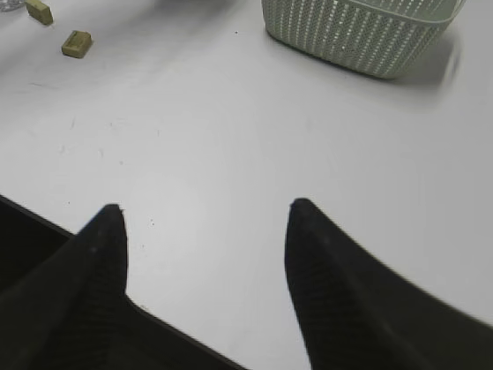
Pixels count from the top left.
To grasp the small yellowish eraser at pixel x=76, y=47, what opening width is needed? Give it in centimeters. Leave out the unit.
Answer: 2.4
Roughly how long would you say the small yellowish eraser at pixel x=76, y=47 is? Give it in centimeters. Leave out the unit.
Answer: 3.4
What distance separates the basket from the camera? Give it in centimeters. Leave out the unit.
Answer: 41.8
